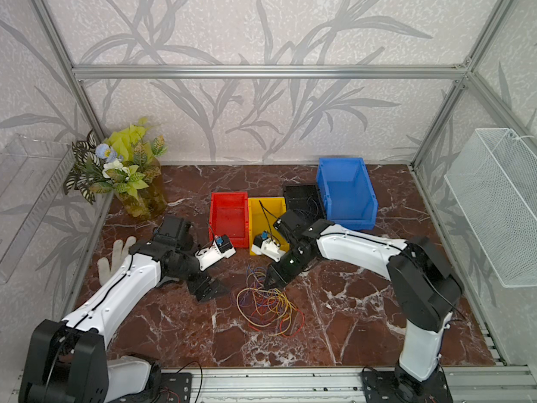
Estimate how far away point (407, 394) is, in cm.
66.0
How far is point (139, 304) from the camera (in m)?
0.891
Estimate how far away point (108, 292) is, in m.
0.496
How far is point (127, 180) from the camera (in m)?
0.907
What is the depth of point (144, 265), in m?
0.568
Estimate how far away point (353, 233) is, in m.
0.626
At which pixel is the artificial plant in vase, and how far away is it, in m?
(123, 164), 0.913 m
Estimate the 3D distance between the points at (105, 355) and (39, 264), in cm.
55.8
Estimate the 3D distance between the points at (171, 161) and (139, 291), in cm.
79.2
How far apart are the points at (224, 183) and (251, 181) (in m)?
0.101
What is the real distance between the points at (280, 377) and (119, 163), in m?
0.713
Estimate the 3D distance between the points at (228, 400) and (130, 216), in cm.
63.4
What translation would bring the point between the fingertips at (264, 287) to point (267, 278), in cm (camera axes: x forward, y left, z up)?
-2.0, -0.6, 2.9
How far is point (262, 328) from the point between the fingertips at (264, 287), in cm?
10.4
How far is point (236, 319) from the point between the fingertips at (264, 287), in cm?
11.4
